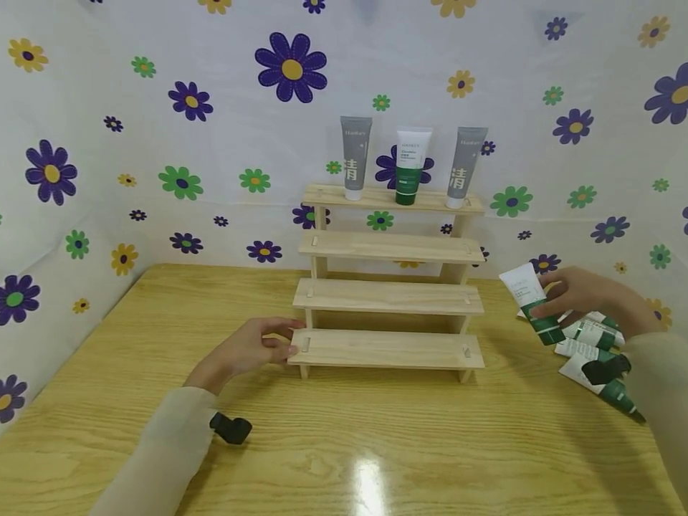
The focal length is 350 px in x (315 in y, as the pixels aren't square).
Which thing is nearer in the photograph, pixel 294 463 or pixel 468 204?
pixel 294 463

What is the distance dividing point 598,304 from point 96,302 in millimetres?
782

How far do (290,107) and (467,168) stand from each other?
28.5cm

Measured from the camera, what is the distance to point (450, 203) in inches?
22.07

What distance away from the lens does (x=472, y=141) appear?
487 millimetres

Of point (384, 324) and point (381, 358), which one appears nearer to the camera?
point (381, 358)

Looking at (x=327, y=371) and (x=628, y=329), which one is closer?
(x=628, y=329)

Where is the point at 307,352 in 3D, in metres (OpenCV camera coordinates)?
(-0.052, 0.157, 0.538)

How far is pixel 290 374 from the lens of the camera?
57.1 centimetres

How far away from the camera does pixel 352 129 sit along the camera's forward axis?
507 millimetres

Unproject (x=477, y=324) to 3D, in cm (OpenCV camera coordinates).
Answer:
(25.1, 14.0, 63.9)

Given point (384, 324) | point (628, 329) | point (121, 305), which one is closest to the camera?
point (628, 329)

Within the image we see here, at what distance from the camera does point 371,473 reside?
0.443m

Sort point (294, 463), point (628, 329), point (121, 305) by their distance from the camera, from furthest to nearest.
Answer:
point (121, 305) > point (294, 463) > point (628, 329)

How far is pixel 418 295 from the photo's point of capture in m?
0.557

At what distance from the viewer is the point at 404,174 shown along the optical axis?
532mm

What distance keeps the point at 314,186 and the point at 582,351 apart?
0.559 meters

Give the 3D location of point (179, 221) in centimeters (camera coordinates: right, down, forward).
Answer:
(-31.5, -7.9, 72.5)

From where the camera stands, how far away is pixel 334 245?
1.871ft

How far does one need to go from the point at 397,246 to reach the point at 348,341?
0.184 m

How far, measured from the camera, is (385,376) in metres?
0.555

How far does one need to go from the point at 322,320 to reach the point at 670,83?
68.6 cm

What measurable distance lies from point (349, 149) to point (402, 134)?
83mm
